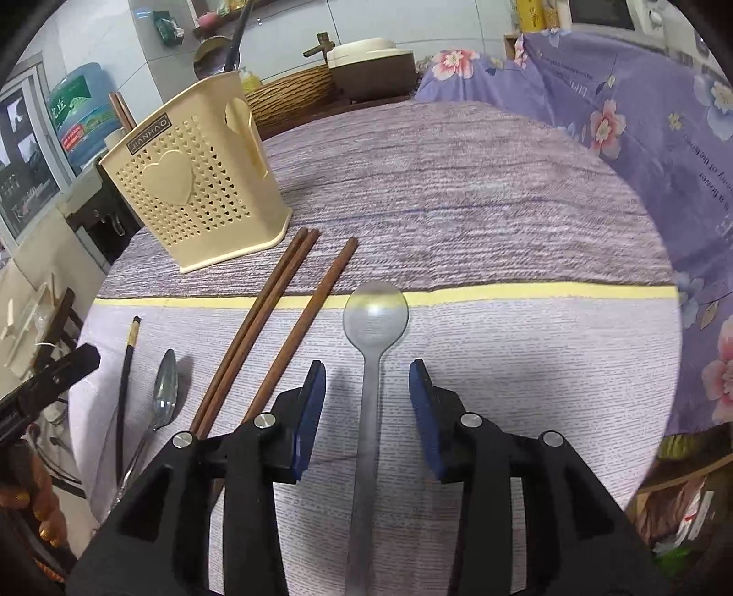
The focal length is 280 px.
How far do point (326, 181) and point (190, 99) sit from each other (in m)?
0.19

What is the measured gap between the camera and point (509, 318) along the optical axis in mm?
133

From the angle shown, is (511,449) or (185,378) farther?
(185,378)

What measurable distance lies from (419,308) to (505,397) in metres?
0.07

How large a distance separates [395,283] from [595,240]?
0.15m

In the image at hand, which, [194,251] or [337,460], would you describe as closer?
[337,460]

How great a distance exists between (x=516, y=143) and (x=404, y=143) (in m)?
0.14

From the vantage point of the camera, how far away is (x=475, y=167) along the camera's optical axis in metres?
0.25

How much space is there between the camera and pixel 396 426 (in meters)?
0.12

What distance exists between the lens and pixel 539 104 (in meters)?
0.57

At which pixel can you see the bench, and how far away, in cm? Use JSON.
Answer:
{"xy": [505, 191], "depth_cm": 20.6}

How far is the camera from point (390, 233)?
8.11 inches

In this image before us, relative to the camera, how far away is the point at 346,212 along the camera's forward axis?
0.794 ft

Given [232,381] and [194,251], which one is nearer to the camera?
[232,381]

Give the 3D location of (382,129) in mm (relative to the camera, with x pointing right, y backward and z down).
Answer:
(23, -393, -264)

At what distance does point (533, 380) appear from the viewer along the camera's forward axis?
0.11m

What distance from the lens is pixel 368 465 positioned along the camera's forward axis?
10.6cm

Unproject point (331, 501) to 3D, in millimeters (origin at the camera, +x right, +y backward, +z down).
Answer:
(-16, -97, 89)
